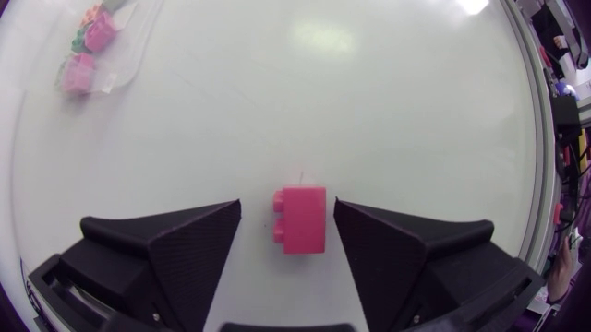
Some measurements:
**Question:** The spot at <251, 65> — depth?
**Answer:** Roughly 131 mm.

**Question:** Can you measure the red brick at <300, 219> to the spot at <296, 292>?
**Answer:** Roughly 66 mm.

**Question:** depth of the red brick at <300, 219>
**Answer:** Roughly 91 mm.

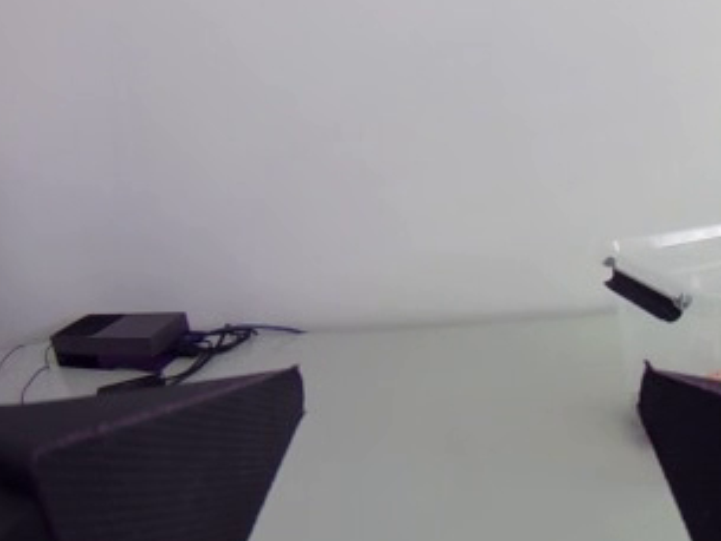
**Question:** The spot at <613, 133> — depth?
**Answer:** Roughly 671 mm.

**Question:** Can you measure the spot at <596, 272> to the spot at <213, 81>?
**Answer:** Roughly 661 mm.

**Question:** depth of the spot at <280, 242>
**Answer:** Roughly 841 mm.

